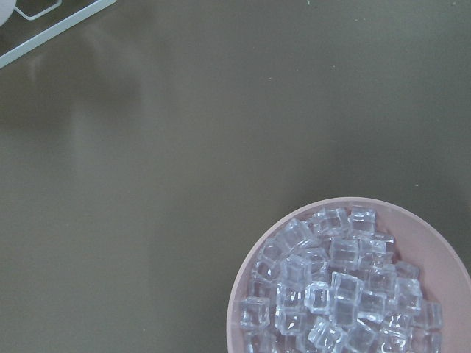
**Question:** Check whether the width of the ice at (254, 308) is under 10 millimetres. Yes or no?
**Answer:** No.

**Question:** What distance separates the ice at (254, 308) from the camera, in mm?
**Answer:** Approximately 297 millimetres.

